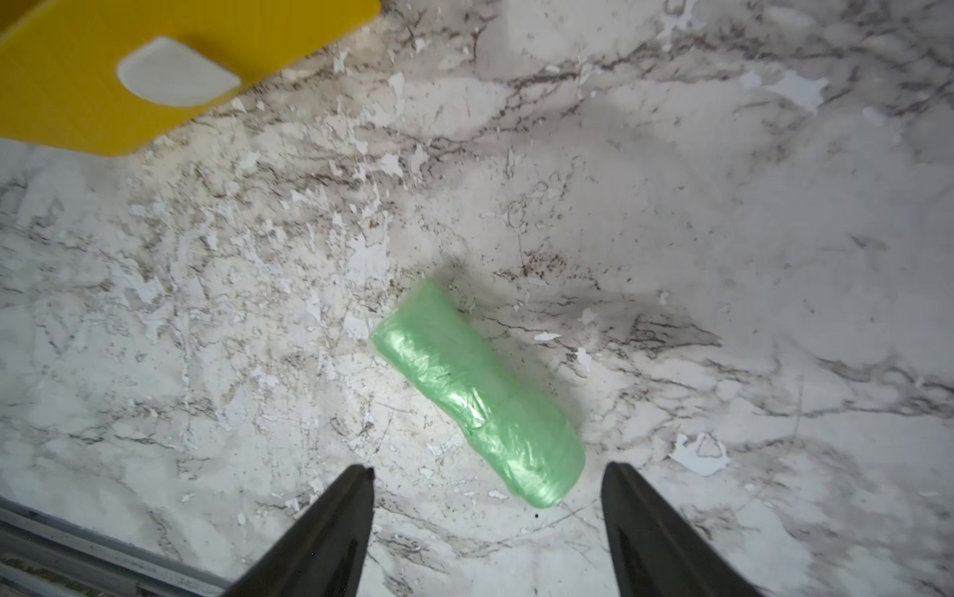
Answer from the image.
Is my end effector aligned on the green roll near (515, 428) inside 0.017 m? Nope
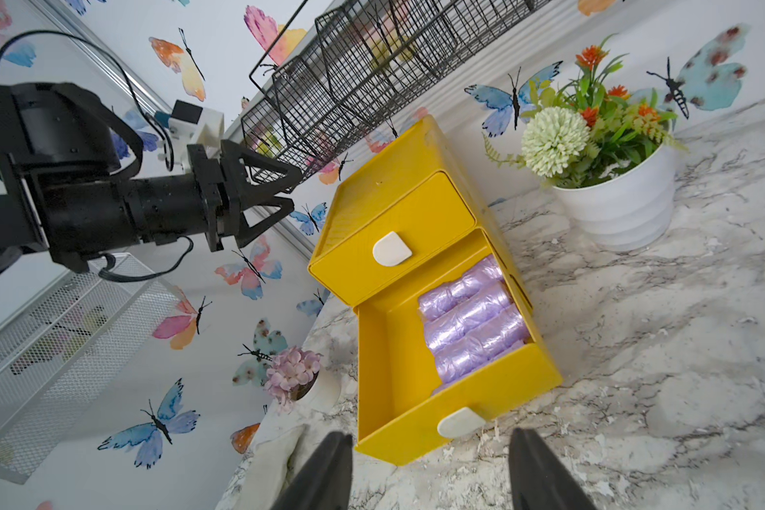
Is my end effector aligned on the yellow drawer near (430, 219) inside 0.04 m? Yep
